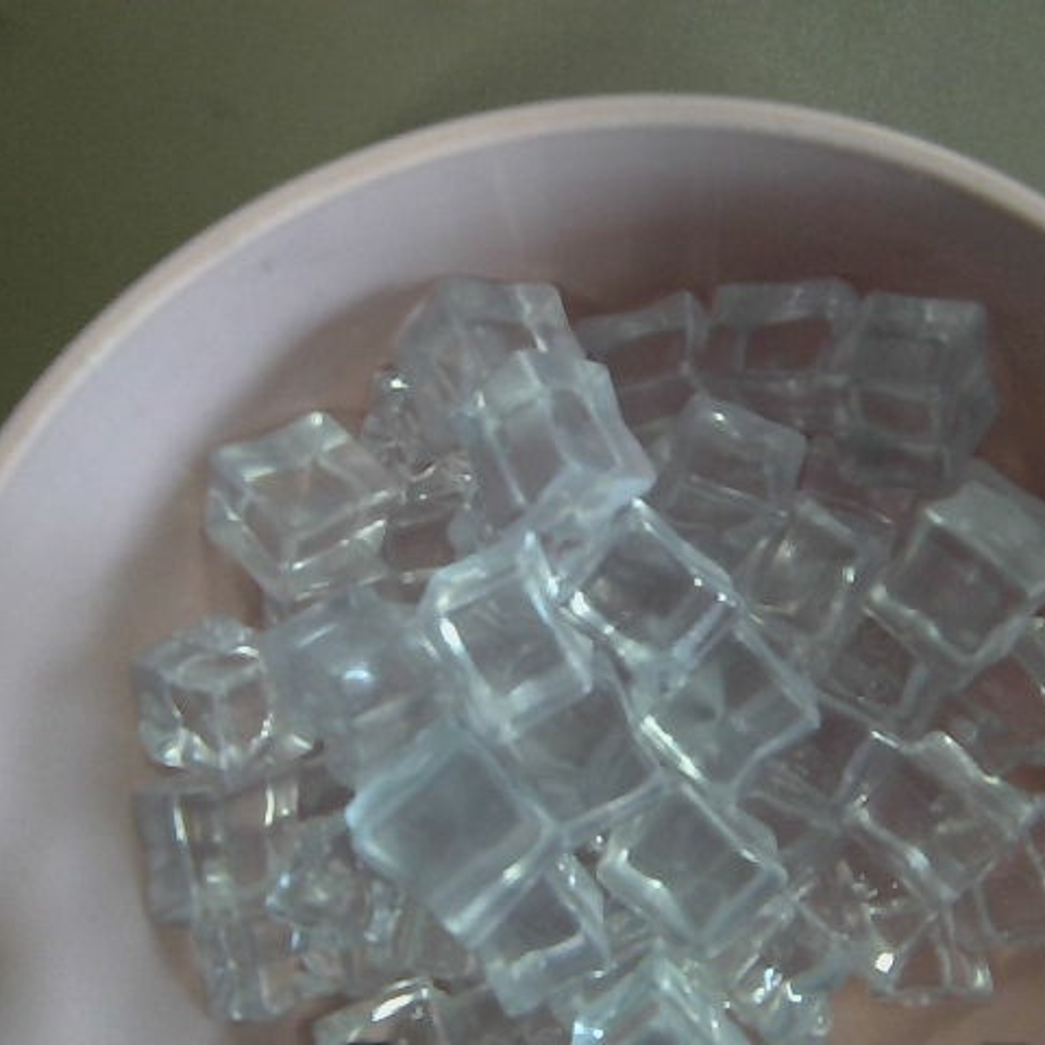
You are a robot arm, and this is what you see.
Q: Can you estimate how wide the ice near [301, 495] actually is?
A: 1.2 inches
